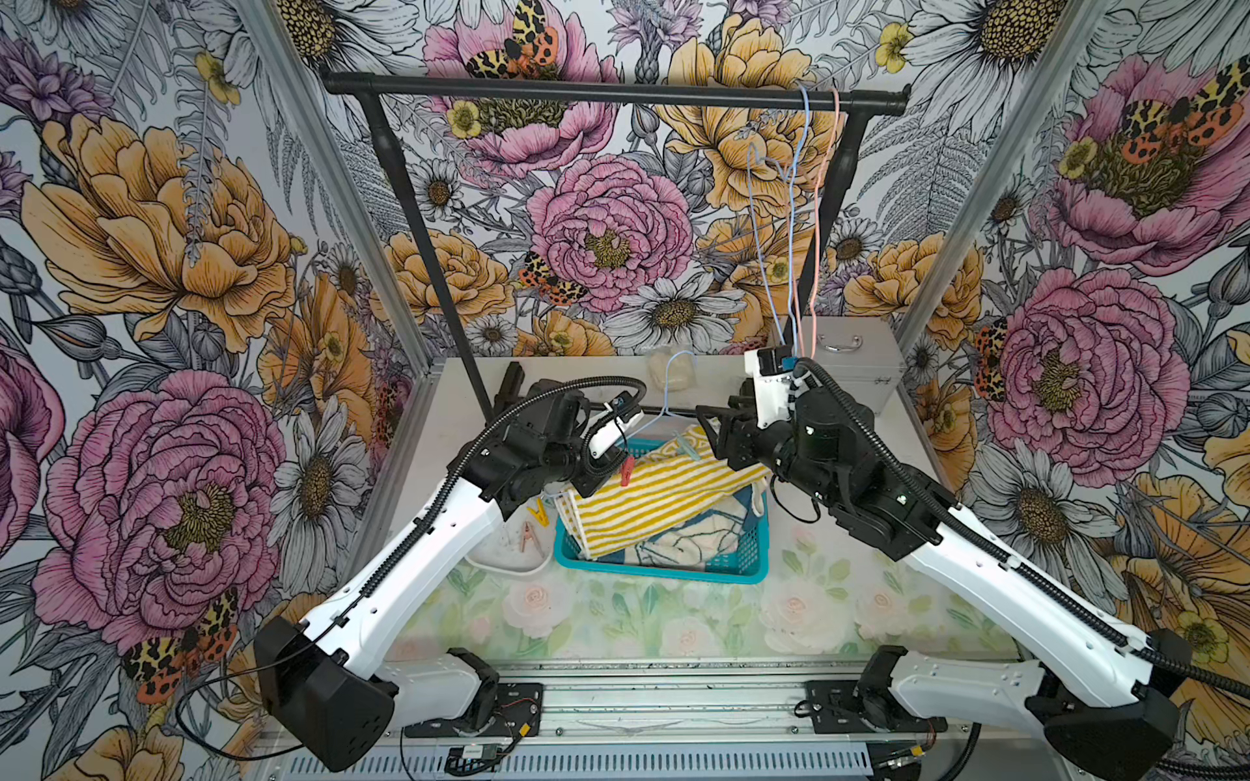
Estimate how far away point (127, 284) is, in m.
0.55
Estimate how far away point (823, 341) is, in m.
1.04
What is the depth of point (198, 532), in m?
0.63
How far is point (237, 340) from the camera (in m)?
0.69
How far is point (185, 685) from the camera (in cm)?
61.6
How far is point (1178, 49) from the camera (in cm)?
61.5
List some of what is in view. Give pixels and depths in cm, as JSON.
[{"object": "pink clothespin on blue towel", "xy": [528, 531], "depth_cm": 93.3}]
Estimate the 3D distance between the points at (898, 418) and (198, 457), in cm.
127.1
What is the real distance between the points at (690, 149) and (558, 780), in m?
1.03
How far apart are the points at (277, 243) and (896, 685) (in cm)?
109.1
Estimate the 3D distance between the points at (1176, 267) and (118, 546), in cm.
128.6
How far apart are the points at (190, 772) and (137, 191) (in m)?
0.71
